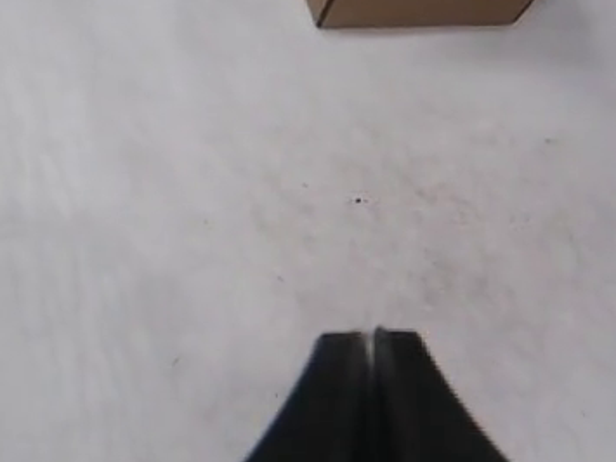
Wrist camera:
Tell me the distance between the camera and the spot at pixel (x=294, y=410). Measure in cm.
9.4

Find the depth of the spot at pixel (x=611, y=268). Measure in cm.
47.3

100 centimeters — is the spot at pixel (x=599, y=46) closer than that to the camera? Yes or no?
Yes.

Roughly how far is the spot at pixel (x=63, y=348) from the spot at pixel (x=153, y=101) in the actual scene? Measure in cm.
13.0

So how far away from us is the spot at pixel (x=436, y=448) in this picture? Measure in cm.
8.6

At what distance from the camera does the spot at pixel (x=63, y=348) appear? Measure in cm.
35.7

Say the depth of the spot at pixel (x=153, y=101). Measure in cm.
42.3

